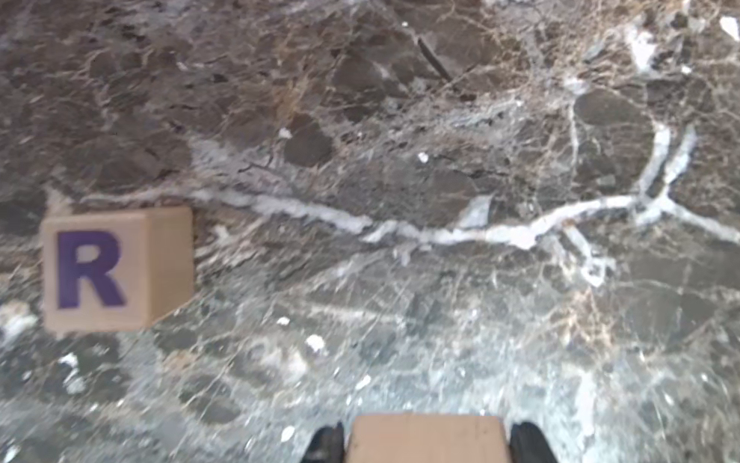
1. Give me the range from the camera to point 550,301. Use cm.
Approximately 16.4 centimeters
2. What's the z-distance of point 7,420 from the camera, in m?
Approximately 0.184 meters
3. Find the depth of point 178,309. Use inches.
Approximately 6.4 inches
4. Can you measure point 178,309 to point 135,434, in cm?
Approximately 4.8 centimeters
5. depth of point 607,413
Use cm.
Approximately 16.6 centimeters
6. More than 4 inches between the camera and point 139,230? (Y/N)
Y
